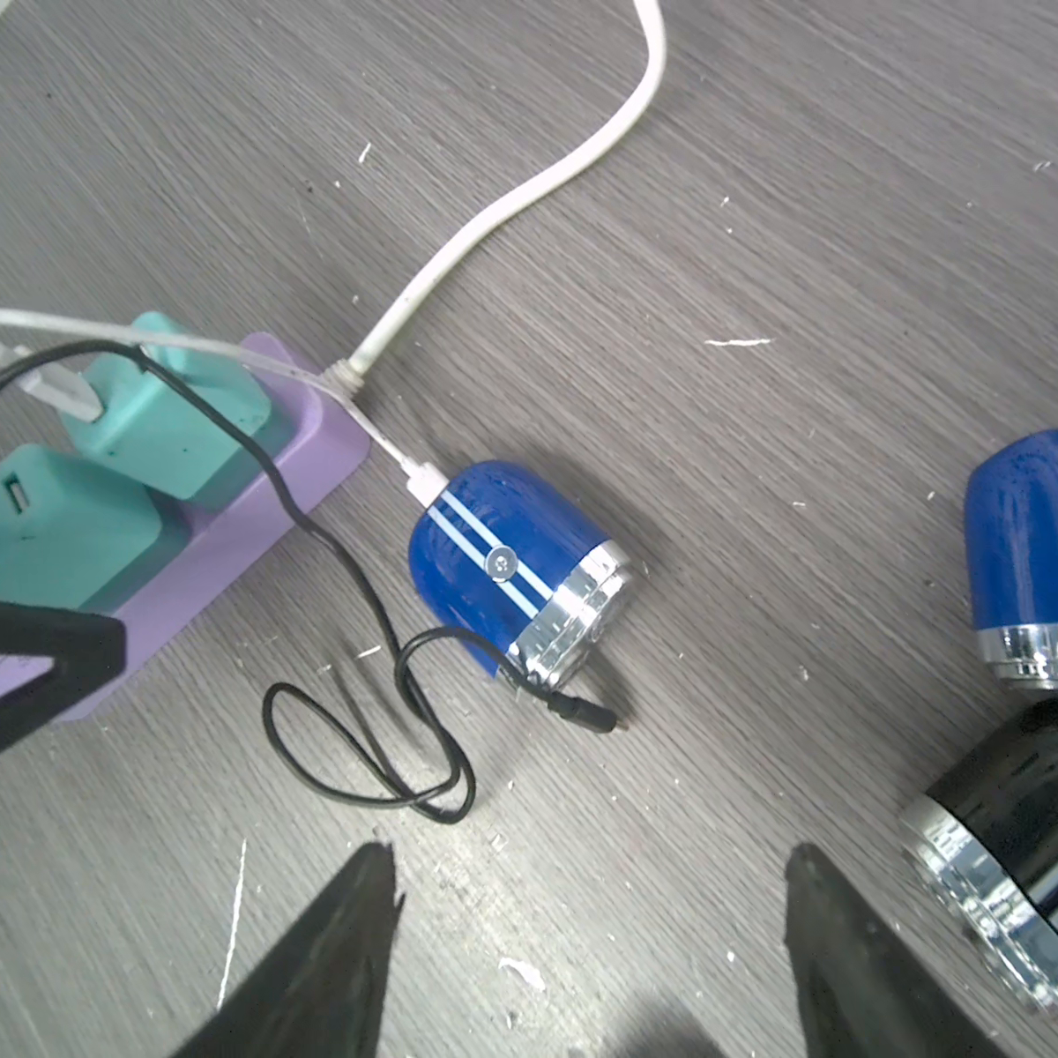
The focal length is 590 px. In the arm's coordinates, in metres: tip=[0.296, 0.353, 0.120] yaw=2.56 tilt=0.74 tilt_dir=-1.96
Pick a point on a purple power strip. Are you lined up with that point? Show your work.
Purple power strip: pixel (324, 450)
Where the gripper would land if lowered vertically: (667, 785)
Error right in the image ~ -0.118 m
Error up in the image ~ 0.104 m
Image right, in the arm's axes = (cos(yaw), sin(yaw)) = (cos(2.56), sin(2.56)) = (-0.836, 0.549)
Image up, in the arm's axes = (-sin(yaw), cos(yaw)) = (-0.549, -0.836)
Move = error right * image right + error up * image up = -0.118 * (-0.836, 0.549) + 0.104 * (-0.549, -0.836) = (0.042, -0.152) m
New position = tip + move = (0.296, 0.353) + (0.042, -0.152) = (0.338, 0.201) m
Distance to move = sqrt(0.042**2 + (-0.152)**2) = 0.158 m
Lined up (within 0.02 m)? 0.158 >= 0.02, so no
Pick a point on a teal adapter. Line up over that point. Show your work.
Teal adapter: pixel (71, 531)
Where the gripper would land if lowered vertically: (667, 785)
Error right in the image ~ -0.158 m
Error up in the image ~ 0.066 m
Image right, in the arm's axes = (cos(yaw), sin(yaw)) = (cos(2.56), sin(2.56)) = (-0.836, 0.549)
Image up, in the arm's axes = (-sin(yaw), cos(yaw)) = (-0.549, -0.836)
Move = error right * image right + error up * image up = -0.158 * (-0.836, 0.549) + 0.066 * (-0.549, -0.836) = (0.096, -0.142) m
New position = tip + move = (0.296, 0.353) + (0.096, -0.142) = (0.392, 0.211) m
Distance to move = sqrt(0.096**2 + (-0.142)**2) = 0.171 m
Lined up before moving (within 0.02 m)? 0.171 >= 0.02, so no
